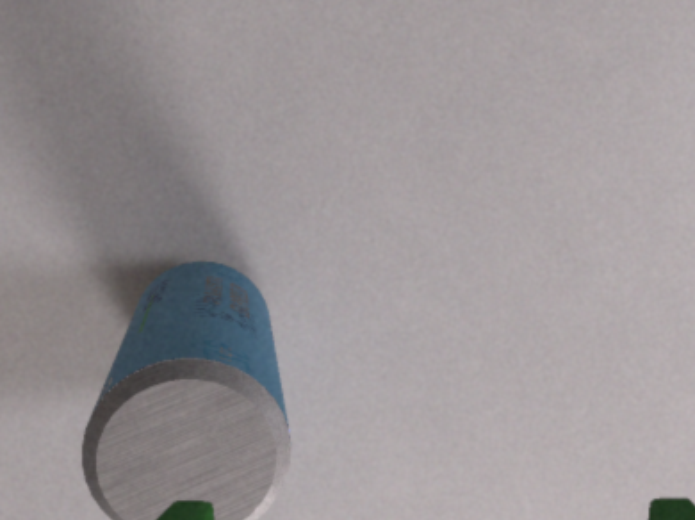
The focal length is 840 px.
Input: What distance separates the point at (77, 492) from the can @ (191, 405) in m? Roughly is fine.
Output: 0.17 meters
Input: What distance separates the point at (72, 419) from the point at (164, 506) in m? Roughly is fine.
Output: 0.14 meters
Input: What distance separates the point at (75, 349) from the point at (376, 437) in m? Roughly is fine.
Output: 0.13 meters
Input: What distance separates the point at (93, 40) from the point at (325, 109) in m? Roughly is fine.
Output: 0.09 meters
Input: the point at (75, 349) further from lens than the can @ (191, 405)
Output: Yes
